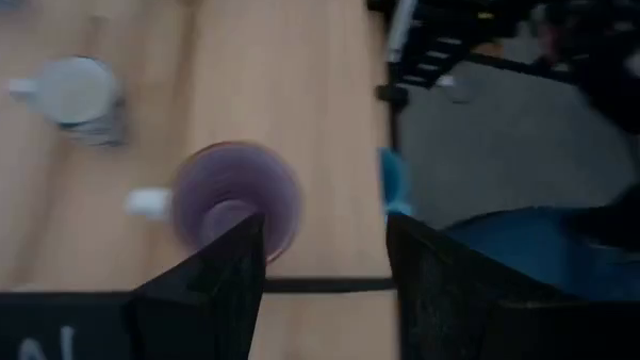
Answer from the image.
Where should a robot be, left or right of the handle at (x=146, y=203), to pull it away from the side edge of the picture it's nearest? -> Right
Would a gripper nudging the mug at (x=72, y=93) straight to the image's vertical midline push it right or left? -> Right
To touch the mug, would the camera have to travel farther than the handle is from it? -> Yes
Suppose a depth sensor read the handle as exactly as far away as the mug, and the reading for the mug was accurate. Was the reading for the handle too high or too low? -> Too high
